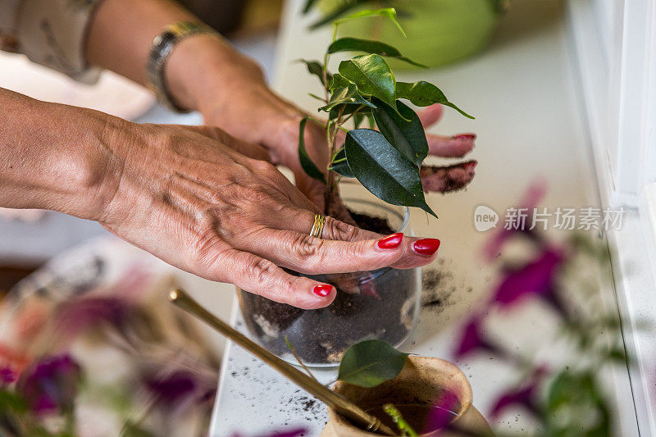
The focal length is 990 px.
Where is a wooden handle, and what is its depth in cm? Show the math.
Location: (282, 366)
Opposite edges: (169, 293), (395, 434)
Apparent span = √((395 − 169)² + (434 − 293)²) = 266 px
Real span ≈ 12.2 cm
Depth = focal length × real span / apparent span = 990 × 12.2 / 266 = 45.4 cm
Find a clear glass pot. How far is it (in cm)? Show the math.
Location: (348, 310)
Opposite edges: (266, 348), (420, 269)
Apparent span = √((420 − 266)² + (348 − 269)²) = 173 px
Real span ≈ 9.5 cm
Depth = focal length × real span / apparent span = 990 × 9.5 / 173 = 54.4 cm
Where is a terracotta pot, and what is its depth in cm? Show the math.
Location: (415, 393)
Opposite edges: (328, 411), (471, 396)
Apparent span = √((471 − 328)² + (411 − 396)²) = 144 px
Real span ≈ 6.8 cm
Depth = focal length × real span / apparent span = 990 × 6.8 / 144 = 46.8 cm
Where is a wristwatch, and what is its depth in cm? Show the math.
Location: (164, 54)
Opposite edges: (157, 99), (182, 21)
Apparent span = √((182 − 157)² + (99 − 21)²) = 82 px
Real span ≈ 6.0 cm
Depth = focal length × real span / apparent span = 990 × 6.0 / 82 = 72.4 cm
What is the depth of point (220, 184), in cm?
53.8
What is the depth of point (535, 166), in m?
0.666
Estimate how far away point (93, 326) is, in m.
0.387
